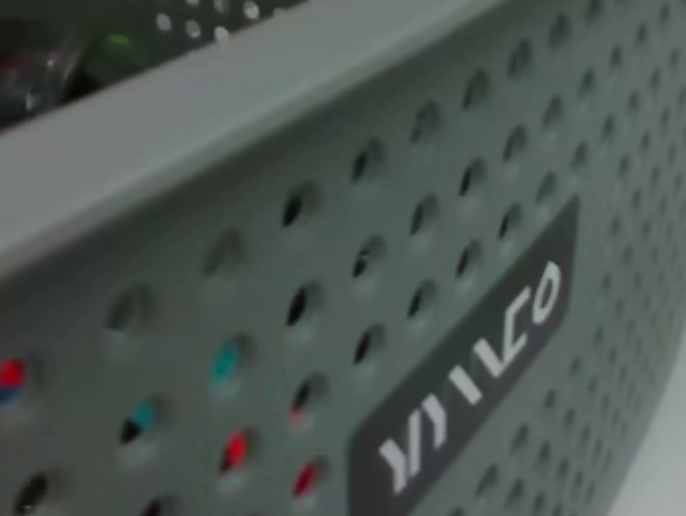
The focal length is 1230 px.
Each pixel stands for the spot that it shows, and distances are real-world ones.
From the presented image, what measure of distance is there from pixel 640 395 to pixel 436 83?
14.6 centimetres

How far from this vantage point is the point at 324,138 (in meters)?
0.105

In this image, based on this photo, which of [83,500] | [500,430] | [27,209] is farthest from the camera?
[500,430]

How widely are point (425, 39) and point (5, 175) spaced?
36mm

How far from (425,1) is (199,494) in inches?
1.79

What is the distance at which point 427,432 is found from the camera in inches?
5.56

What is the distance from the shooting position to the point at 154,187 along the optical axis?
3.01 inches

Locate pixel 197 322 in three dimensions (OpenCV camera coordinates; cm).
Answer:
(-1.1, 0.5, 9.8)

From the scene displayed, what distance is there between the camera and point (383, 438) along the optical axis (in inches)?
5.17

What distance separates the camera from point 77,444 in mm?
91

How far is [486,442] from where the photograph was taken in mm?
160

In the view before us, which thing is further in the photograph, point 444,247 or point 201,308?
point 444,247

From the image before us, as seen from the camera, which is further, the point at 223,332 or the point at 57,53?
the point at 57,53

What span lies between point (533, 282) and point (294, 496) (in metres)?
0.052

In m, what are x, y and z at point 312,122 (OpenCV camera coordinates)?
(-0.002, -0.011, 0.102)

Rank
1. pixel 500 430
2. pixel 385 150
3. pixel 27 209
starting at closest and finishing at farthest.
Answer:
pixel 27 209 < pixel 385 150 < pixel 500 430

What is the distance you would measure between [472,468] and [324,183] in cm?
6.4

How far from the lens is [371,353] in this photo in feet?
0.406

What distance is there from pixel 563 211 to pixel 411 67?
5.4cm

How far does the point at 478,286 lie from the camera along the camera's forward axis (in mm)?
142

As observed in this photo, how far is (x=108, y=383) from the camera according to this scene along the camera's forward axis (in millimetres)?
91

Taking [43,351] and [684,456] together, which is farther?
[684,456]

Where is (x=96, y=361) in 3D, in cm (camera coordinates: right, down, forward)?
(-1.7, 0.7, 8.9)
